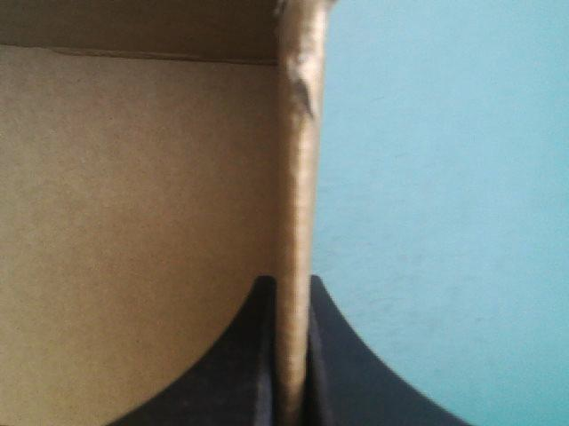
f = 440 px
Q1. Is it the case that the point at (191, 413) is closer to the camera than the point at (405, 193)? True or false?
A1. true

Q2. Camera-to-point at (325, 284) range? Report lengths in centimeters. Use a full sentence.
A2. The distance between the lens and the point at (325, 284) is 28.2 centimetres.

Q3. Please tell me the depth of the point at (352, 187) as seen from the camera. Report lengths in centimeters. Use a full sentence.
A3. From where the picture was taken, the point at (352, 187) is about 28.8 centimetres away.

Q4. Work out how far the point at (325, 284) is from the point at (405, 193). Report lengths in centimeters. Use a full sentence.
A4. The estimated distance from the point at (405, 193) to the point at (325, 284) is 8.1 centimetres.

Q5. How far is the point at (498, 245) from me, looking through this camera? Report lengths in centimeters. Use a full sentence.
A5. The point at (498, 245) appears at a camera distance of 30.3 centimetres.

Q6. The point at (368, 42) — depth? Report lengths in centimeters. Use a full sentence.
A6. Measured from the camera, the point at (368, 42) is 29.4 centimetres away.

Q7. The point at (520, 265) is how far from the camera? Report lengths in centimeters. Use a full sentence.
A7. The range from the camera to the point at (520, 265) is 30.5 centimetres.

